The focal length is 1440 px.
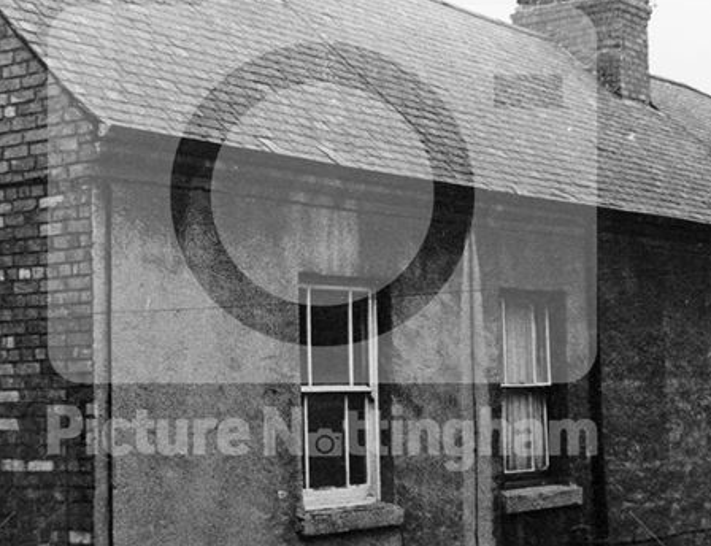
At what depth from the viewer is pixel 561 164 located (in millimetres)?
13437

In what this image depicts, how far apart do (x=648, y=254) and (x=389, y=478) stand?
4.28 metres

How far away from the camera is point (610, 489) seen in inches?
515

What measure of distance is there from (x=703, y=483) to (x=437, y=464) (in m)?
4.33

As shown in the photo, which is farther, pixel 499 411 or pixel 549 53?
pixel 549 53

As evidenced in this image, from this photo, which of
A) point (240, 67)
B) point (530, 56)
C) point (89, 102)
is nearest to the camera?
point (89, 102)

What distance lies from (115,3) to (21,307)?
2.68m

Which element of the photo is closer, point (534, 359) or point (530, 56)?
point (534, 359)

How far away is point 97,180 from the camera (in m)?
8.57

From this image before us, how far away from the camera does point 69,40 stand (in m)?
9.31

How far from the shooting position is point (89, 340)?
853 cm

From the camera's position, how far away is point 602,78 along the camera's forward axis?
18323mm

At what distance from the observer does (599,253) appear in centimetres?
1316

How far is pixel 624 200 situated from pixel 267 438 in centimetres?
522

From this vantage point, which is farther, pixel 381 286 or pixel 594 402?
pixel 594 402

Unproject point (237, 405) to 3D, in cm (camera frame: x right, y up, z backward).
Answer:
(-78, -87, -947)

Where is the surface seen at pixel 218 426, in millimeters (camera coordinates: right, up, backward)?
(-887, -986, -9314)

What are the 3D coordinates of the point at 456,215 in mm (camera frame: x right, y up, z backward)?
(800, 463, -11435)

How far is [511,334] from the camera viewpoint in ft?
40.8

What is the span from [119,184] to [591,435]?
5812 millimetres

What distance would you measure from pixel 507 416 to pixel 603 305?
1.60 meters

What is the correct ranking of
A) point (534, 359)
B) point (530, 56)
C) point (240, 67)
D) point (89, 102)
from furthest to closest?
point (530, 56) → point (534, 359) → point (240, 67) → point (89, 102)

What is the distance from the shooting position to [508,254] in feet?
39.7
